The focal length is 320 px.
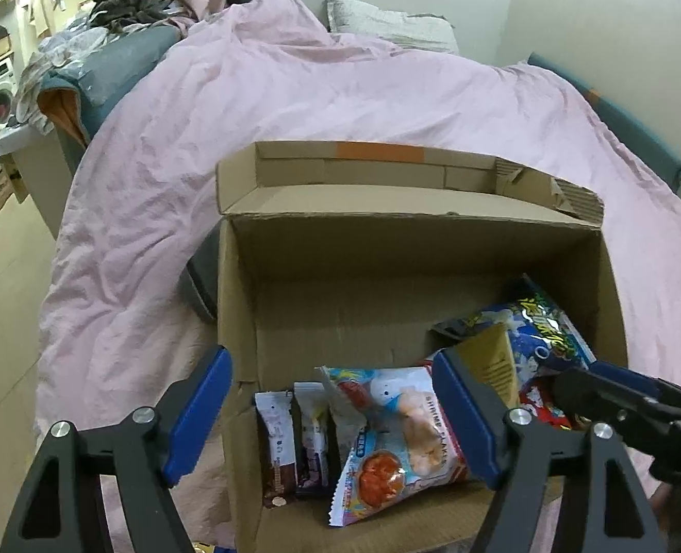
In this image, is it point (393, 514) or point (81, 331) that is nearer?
point (393, 514)

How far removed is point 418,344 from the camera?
246mm

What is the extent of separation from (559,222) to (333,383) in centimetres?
19.0

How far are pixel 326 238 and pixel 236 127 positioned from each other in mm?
343

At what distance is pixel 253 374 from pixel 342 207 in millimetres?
125

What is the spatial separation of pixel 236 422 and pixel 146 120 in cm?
37.2

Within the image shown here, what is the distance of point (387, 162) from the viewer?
325mm

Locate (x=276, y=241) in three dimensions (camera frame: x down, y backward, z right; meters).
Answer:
(-0.020, -0.181, -0.037)

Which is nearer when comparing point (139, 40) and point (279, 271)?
point (279, 271)

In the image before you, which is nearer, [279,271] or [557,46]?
[279,271]

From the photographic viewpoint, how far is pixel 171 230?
12.61 inches

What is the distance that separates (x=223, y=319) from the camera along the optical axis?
0.14 metres

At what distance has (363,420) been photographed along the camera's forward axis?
0.612 ft

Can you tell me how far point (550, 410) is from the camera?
19.5cm

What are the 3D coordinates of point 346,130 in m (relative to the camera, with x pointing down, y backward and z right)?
(-0.247, -0.497, 0.011)

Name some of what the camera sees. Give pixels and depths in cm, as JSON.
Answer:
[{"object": "open cardboard box", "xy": [278, 257], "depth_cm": 20.3}, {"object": "blue chip bag", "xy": [543, 330], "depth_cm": 19.8}, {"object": "pillow", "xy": [391, 20], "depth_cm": 106.7}]

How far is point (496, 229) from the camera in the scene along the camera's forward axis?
187 millimetres

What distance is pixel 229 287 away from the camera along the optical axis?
0.492 feet
